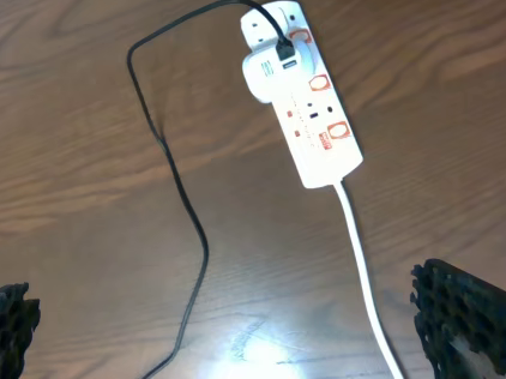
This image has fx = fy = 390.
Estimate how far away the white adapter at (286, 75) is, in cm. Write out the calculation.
Physical size ~ 20.0 cm
Opposite edges: (259, 12), (333, 184)
Size in the image = sqrt((333 - 259)**2 + (184 - 12)**2) = 187 px
Distance from the camera = focal length * physical size / size in the image = 390 * 20.0 / 187 = 41.7 cm
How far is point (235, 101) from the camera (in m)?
0.451
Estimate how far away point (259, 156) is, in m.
0.439
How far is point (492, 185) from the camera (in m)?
0.379
